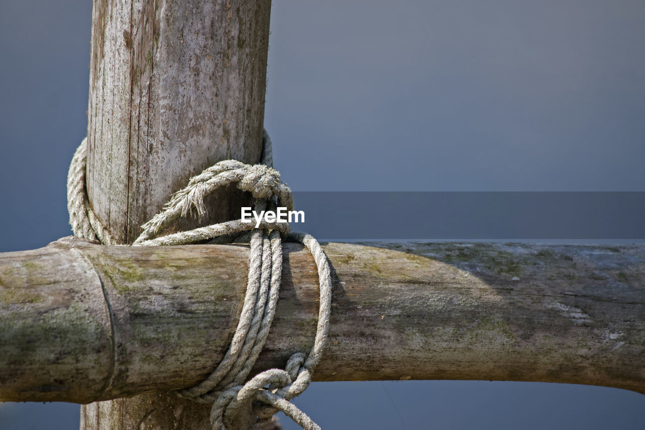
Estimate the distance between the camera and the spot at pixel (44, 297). 0.43 m
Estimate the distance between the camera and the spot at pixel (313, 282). 0.50 m
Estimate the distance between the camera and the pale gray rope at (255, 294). 0.48 m
